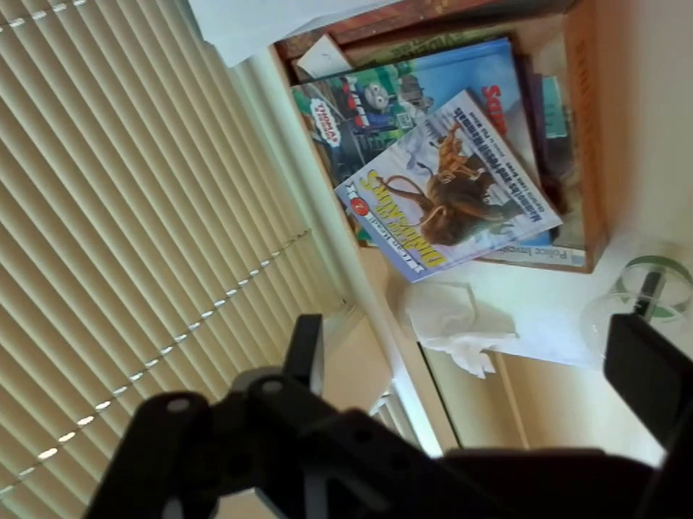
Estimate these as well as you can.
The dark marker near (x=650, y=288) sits 47.7 cm from the camera.
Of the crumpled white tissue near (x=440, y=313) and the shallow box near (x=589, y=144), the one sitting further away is the crumpled white tissue.
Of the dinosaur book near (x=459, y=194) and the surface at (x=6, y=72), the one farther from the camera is the dinosaur book near (x=459, y=194).
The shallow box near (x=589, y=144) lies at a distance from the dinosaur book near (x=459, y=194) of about 12.5 cm.
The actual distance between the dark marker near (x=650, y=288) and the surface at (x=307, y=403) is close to 46.7 cm.
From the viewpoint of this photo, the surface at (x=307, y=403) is 11.0 cm away.
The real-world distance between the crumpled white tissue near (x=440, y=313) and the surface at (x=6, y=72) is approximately 53.0 cm.
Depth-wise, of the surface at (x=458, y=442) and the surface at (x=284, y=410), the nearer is the surface at (x=284, y=410).
